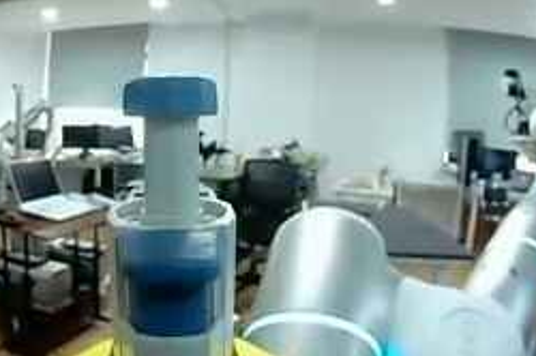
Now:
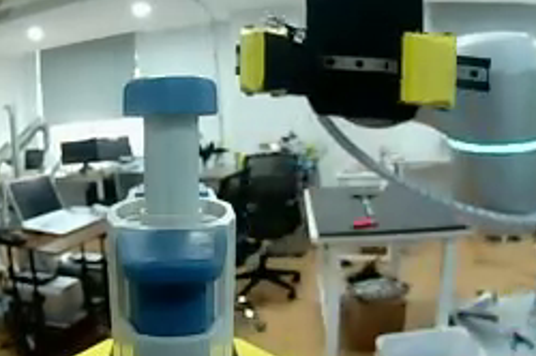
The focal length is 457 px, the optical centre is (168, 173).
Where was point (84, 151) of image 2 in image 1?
[85, 136]
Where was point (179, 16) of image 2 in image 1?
[195, 12]
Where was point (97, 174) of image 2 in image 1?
[96, 161]
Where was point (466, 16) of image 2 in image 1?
[482, 45]
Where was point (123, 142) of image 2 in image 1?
[125, 131]
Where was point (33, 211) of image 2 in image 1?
[31, 193]
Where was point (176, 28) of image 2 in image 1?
[192, 25]
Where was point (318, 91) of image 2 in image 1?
moved
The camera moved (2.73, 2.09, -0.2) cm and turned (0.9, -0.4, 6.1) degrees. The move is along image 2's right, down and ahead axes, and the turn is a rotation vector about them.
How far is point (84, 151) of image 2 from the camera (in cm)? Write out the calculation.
Match in image 1: (85, 136)
Lens distortion: small
Corrected for the turn = (85, 136) rotated by (-0.9, 0.4, -6.1) degrees = (85, 152)
Shift in x = 85 − 84 = 1 px, too small to triangulate
Depth by eye ≈ 593.3 cm
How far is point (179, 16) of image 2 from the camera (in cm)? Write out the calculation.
Match in image 1: (195, 12)
Lens distortion: too large to triangulate
Depth by eye ≈ 510.7 cm
